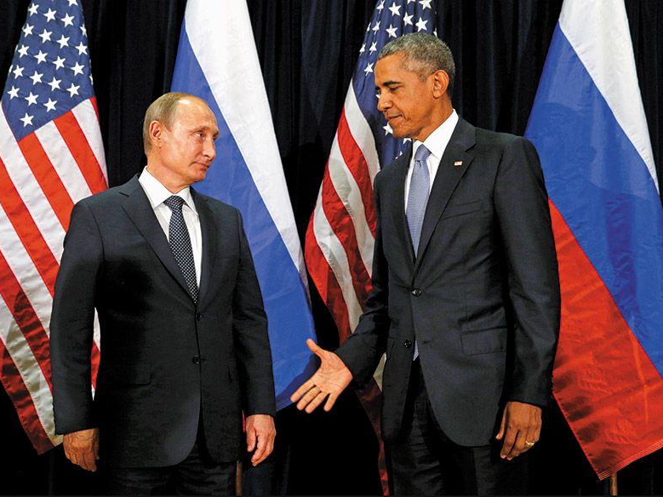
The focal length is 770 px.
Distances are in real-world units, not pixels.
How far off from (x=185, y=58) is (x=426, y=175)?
131cm

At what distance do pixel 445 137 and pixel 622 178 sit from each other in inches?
40.4

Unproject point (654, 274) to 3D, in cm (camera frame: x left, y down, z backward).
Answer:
(-117, 9, -281)

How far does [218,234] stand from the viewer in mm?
2164

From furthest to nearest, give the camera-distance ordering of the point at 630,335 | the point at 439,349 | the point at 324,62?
the point at 324,62, the point at 630,335, the point at 439,349

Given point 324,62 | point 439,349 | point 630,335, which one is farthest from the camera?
point 324,62

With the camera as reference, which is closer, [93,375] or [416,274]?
[416,274]

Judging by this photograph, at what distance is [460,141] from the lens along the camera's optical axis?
6.92 feet

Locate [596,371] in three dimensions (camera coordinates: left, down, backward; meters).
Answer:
(-0.96, 0.45, -2.82)

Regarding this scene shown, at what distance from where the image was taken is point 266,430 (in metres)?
2.13

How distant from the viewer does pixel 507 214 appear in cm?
199

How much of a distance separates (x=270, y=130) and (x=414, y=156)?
92 cm

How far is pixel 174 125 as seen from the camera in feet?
7.15

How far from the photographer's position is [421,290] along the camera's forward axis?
2042 mm

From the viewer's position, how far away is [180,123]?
7.14ft

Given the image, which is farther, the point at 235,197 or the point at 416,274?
the point at 235,197

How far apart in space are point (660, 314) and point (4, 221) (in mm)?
2430

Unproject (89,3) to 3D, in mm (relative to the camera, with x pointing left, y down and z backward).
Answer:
(1057, -1070, -3334)

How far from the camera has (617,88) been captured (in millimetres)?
2893

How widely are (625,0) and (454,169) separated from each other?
1780 millimetres

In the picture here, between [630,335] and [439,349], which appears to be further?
[630,335]

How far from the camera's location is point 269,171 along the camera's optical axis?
2.93m

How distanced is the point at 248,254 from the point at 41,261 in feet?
3.34
